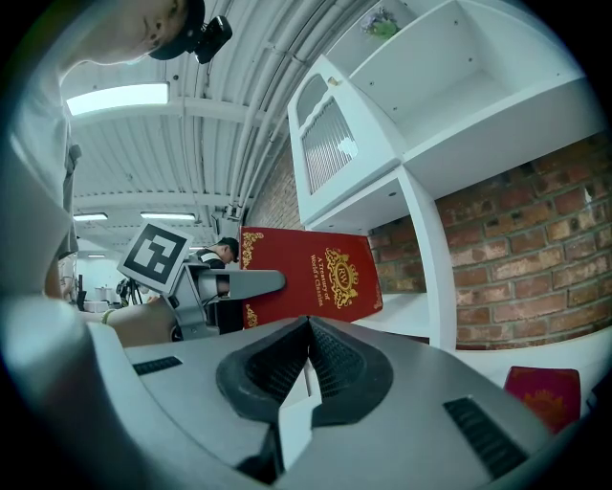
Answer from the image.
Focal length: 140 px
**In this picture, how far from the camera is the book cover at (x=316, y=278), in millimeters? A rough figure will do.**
222 mm

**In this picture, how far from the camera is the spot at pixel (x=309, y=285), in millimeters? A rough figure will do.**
213 mm

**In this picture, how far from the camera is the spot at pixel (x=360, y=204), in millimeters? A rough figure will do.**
285 mm

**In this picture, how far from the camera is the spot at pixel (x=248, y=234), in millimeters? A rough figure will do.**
198 mm

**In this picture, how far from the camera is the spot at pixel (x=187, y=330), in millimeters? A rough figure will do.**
105 mm

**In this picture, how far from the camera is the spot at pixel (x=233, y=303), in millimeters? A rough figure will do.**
165 mm

